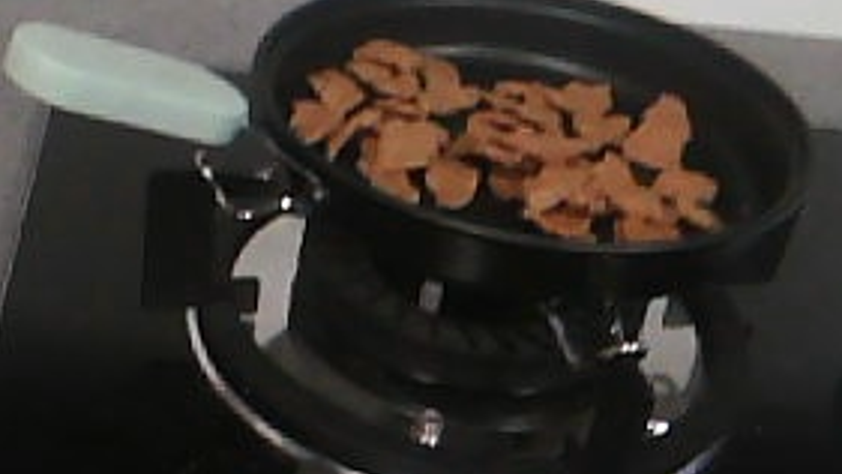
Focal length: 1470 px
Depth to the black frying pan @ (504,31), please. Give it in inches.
19.6 inches

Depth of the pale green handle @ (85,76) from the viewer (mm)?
351 millimeters

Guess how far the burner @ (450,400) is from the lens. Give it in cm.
42.0 centimeters

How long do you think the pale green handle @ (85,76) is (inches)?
2.4 inches

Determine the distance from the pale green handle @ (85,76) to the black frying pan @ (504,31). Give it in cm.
19.4 centimeters

